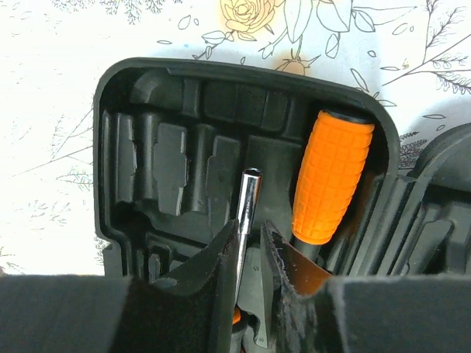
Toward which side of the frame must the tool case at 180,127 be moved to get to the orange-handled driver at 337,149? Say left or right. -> Right.
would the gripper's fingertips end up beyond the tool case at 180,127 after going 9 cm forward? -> Yes.
